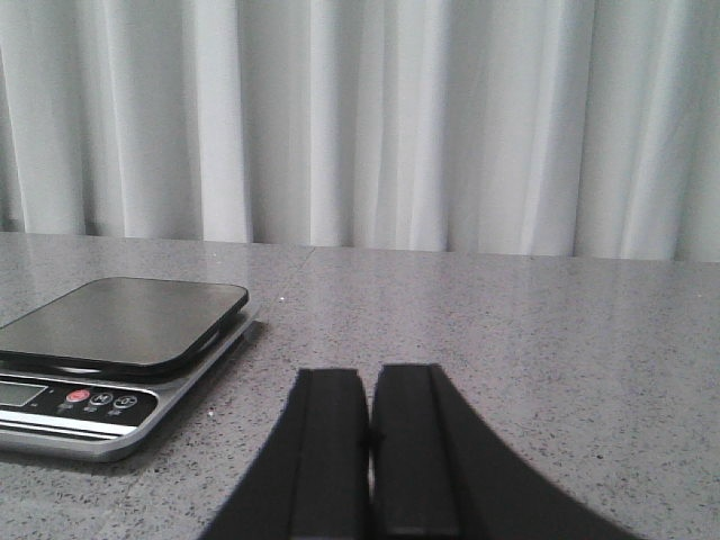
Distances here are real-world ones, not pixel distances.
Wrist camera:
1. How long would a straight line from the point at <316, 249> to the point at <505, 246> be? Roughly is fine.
approximately 247 mm
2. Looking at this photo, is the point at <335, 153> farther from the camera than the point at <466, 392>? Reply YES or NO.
YES
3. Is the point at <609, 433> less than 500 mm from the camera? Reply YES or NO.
YES
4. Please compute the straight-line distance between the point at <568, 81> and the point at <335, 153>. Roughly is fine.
approximately 289 mm
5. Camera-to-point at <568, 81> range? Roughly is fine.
approximately 651 mm
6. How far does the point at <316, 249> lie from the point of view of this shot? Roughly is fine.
approximately 721 mm
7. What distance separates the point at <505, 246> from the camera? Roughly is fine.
approximately 725 mm
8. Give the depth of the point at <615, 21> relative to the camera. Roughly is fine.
approximately 644 mm
